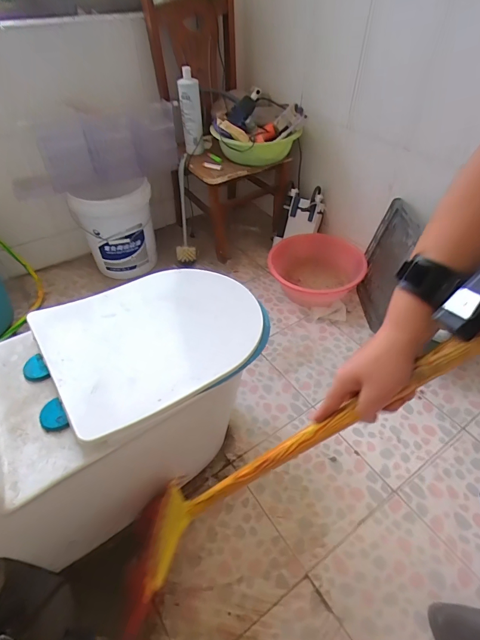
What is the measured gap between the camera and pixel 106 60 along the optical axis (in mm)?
1215

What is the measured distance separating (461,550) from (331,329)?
0.727 m

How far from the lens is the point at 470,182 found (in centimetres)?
32.3

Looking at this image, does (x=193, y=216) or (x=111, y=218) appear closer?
(x=111, y=218)

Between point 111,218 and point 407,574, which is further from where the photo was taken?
point 111,218

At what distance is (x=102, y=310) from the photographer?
2.586ft

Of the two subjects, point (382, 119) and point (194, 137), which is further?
point (194, 137)

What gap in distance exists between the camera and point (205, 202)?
162.9cm

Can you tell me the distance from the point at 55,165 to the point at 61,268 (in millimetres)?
461

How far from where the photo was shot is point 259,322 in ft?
2.571

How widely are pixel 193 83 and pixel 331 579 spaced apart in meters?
1.552

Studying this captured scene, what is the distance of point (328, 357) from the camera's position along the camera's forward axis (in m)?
1.217

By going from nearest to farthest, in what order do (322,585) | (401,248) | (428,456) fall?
1. (322,585)
2. (428,456)
3. (401,248)

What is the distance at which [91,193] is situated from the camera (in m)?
1.439

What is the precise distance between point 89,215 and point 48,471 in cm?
101.2

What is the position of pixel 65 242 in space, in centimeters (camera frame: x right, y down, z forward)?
(-79.0, -35.4, 161.2)

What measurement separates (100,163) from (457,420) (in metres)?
1.528

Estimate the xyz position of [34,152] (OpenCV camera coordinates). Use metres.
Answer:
(-0.730, -0.596, 1.264)

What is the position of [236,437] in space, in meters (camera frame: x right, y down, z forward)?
(-0.010, 0.342, 1.035)

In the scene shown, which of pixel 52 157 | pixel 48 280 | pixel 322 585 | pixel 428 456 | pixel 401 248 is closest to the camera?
pixel 322 585

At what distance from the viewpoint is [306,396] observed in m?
1.122

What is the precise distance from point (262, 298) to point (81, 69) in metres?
1.006

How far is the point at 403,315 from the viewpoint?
342 millimetres
